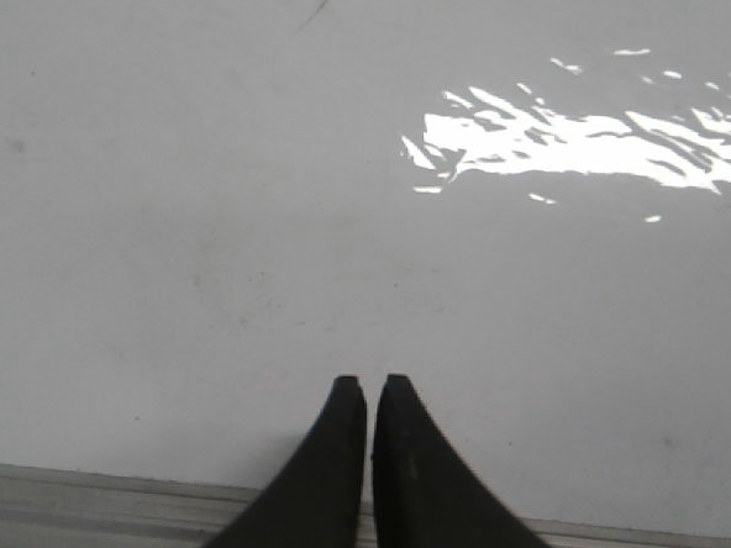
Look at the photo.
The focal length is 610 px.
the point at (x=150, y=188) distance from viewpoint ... 15.8 centimetres.
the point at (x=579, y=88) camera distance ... 16.5 centimetres.
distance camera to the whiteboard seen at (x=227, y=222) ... 15.6 centimetres.
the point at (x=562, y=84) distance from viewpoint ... 16.5 centimetres.
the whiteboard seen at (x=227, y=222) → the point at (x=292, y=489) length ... 9.2 centimetres.
